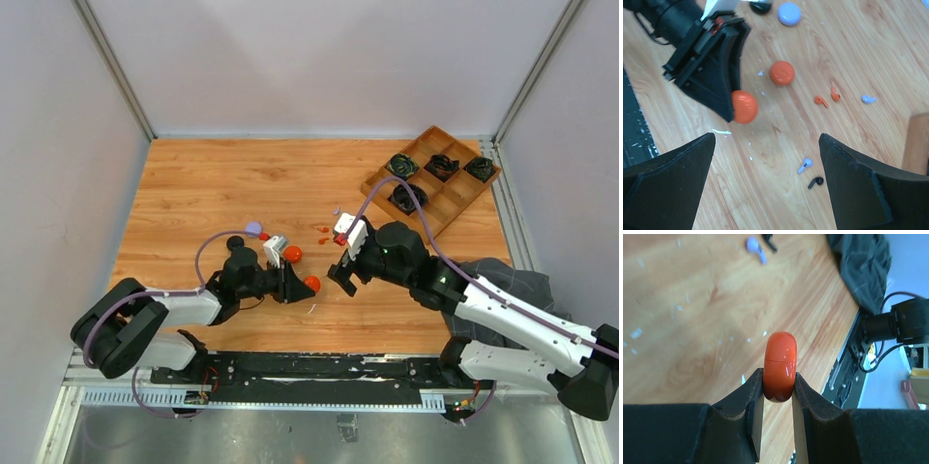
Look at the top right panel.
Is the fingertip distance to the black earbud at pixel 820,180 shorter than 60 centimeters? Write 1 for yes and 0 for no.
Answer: 1
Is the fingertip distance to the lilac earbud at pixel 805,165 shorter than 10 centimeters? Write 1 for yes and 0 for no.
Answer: 0
